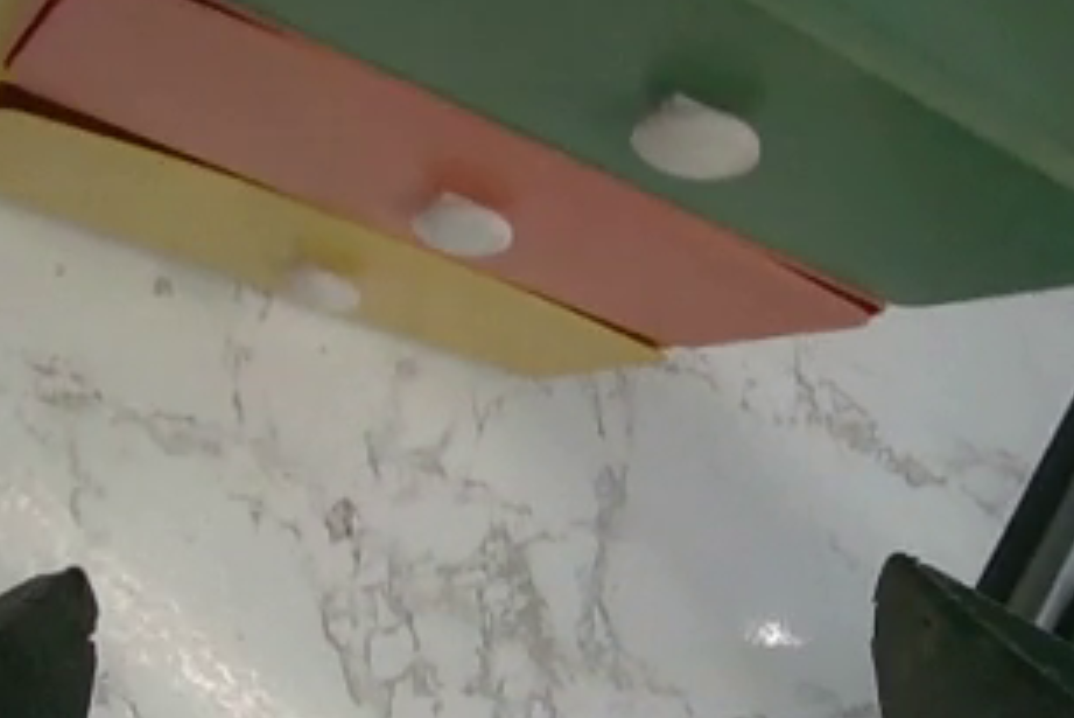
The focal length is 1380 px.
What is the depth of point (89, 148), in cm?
29.5
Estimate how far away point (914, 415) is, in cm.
53.0
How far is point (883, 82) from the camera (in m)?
0.207
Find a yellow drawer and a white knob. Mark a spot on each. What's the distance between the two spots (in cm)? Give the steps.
Yellow drawer: at (148, 197), depth ~ 32.0 cm
White knob: at (687, 138), depth ~ 22.3 cm
Gap across the image ~ 11.2 cm
Depth gap = 32.0 - 22.3 = 9.7 cm
Distance = sqrt(gap across the image**2 + depth gap**2) = sqrt(11.2**2 + 9.7**2) = 14.8 cm
